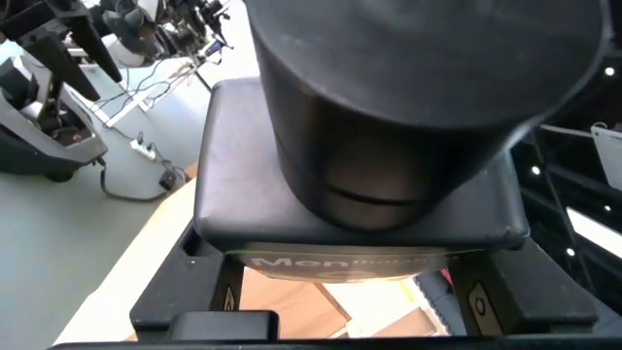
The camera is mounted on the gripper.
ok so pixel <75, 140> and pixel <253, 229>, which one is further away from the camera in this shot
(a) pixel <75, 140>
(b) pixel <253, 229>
a
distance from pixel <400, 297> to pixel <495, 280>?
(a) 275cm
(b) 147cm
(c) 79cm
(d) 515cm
c
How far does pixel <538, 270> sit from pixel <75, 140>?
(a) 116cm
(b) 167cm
b
